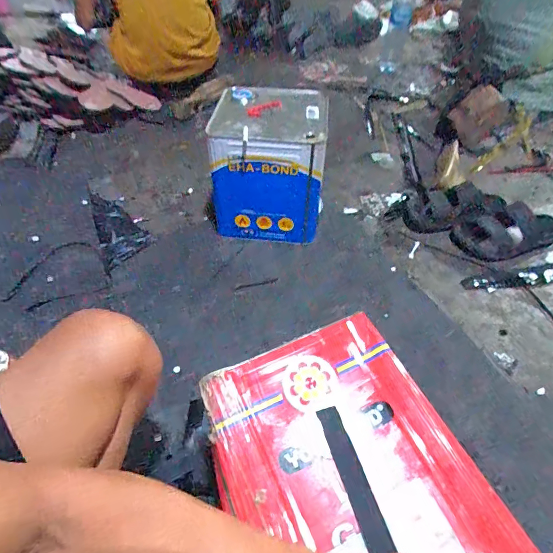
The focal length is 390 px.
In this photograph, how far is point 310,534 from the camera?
15.36 inches

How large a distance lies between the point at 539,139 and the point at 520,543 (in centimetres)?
126.4

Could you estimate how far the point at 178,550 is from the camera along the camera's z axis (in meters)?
0.30

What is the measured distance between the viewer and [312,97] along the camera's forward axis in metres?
0.88

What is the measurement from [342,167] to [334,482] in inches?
40.39

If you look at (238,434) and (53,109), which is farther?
(53,109)

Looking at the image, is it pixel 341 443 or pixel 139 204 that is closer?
pixel 341 443

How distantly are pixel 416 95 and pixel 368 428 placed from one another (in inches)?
54.71

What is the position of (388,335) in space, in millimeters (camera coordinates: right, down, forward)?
(215, 113, 740)

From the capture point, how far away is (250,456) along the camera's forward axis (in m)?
0.43

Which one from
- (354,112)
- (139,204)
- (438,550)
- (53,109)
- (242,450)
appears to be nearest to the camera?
(438,550)

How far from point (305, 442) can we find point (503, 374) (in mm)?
486

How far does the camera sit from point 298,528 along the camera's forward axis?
1.291 feet

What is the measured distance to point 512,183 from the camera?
1103 millimetres

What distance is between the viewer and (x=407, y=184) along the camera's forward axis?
1131 millimetres

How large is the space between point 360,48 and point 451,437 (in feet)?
6.21

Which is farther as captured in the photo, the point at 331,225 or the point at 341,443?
the point at 331,225

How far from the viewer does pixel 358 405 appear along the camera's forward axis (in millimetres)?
458

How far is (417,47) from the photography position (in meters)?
1.77

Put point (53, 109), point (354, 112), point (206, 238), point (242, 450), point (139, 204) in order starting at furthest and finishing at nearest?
point (354, 112) > point (53, 109) > point (139, 204) > point (206, 238) > point (242, 450)

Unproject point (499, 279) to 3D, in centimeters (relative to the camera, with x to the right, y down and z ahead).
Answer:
(49.9, 0.7, 86.7)

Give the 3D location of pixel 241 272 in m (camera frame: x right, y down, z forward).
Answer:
(-0.083, -0.010, 0.928)

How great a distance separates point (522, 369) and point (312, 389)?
509mm
